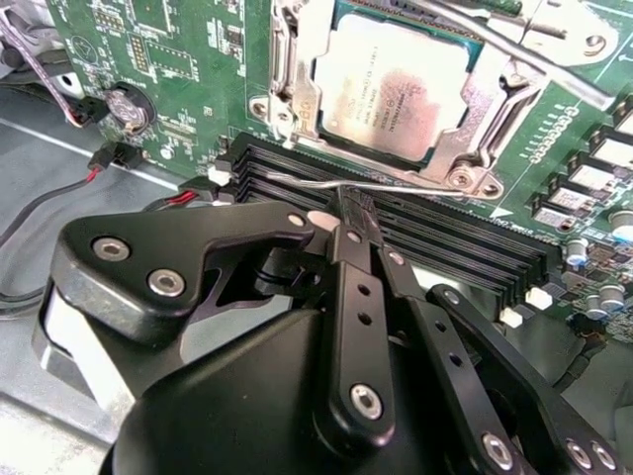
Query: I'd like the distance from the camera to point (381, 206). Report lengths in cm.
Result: 16.9 cm.
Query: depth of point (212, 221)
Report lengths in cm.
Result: 9.6 cm.
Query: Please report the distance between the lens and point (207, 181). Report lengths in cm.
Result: 18.4 cm.
